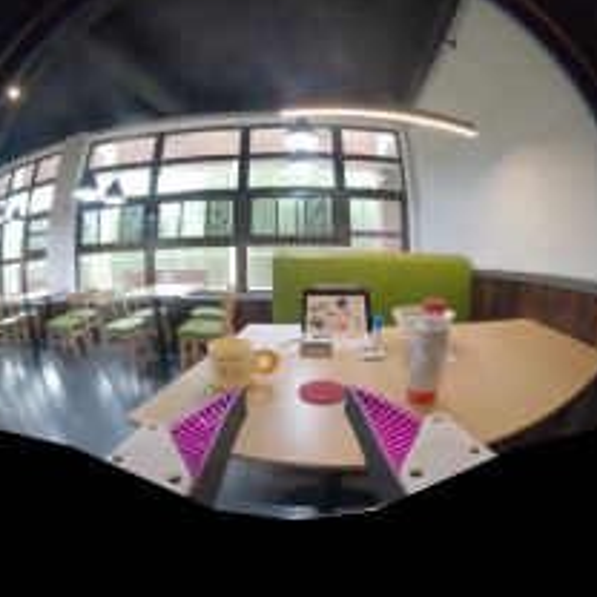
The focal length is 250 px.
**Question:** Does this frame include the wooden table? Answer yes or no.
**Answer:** yes

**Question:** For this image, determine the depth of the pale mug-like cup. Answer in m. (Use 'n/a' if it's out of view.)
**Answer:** 0.45 m

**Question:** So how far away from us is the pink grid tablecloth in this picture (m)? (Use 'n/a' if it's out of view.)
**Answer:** n/a

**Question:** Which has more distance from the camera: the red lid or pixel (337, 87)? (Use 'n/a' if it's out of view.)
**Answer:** pixel (337, 87)

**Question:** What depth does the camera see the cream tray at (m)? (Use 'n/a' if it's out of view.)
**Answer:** n/a

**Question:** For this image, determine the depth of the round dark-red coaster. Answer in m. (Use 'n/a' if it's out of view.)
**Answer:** 0.46 m

